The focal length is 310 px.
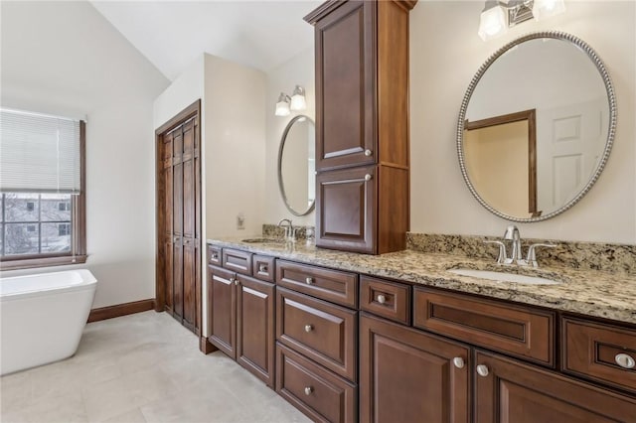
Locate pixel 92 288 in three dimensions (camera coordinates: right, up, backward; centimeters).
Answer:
(-188, -64, -263)

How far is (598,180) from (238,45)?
2.89 metres

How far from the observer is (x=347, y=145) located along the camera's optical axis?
1854 millimetres

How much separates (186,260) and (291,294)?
5.91ft

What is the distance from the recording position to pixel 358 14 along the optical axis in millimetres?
1799

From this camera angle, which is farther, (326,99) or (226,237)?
(226,237)

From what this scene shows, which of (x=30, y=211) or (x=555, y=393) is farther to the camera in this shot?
(x=30, y=211)

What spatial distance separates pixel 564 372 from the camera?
0.89 m

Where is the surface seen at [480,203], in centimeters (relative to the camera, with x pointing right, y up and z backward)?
(84, 4, -163)

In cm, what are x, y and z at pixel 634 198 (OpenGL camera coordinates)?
(123, 5, -122)

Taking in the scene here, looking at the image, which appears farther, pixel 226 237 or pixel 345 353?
pixel 226 237

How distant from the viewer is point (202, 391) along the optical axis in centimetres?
211

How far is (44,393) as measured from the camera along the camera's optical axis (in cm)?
210

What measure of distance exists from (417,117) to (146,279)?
3.54 m

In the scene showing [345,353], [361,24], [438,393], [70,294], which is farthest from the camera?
[70,294]

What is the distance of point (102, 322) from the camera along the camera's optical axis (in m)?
3.40

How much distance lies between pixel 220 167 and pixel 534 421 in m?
2.58

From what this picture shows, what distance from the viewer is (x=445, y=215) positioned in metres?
1.78

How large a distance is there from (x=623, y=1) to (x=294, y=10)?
76.2 inches

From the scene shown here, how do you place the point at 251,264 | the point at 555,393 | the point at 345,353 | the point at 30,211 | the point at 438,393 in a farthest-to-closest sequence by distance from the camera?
the point at 30,211, the point at 251,264, the point at 345,353, the point at 438,393, the point at 555,393

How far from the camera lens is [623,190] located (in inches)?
49.1

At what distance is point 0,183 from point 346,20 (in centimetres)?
347

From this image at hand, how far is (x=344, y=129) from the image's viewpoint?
1.87 m
